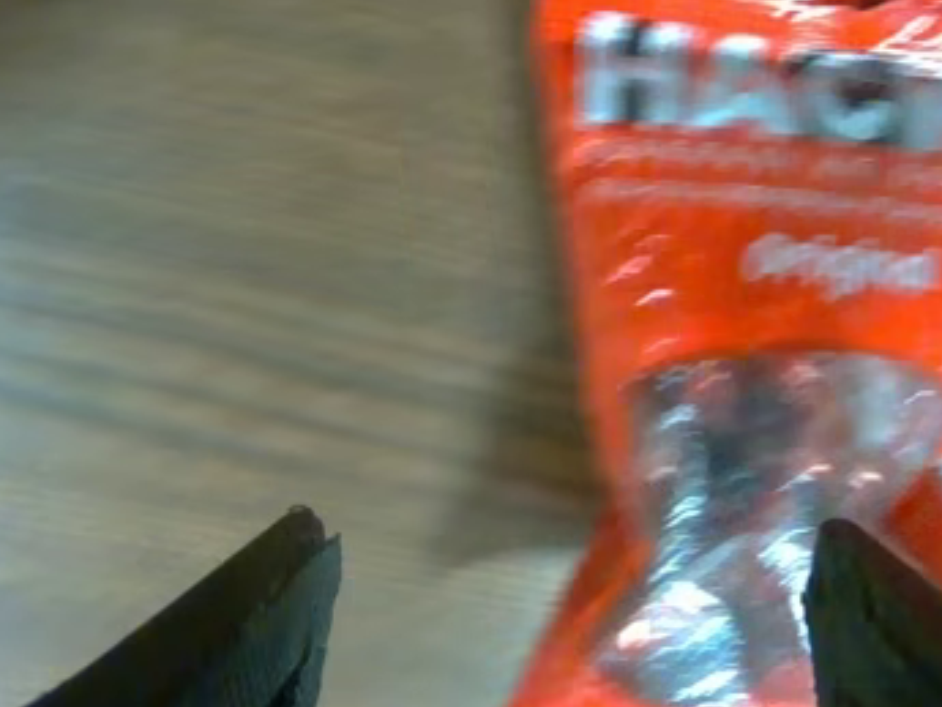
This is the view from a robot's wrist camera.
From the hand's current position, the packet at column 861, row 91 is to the right.
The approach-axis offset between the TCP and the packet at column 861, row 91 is 2.9 in.
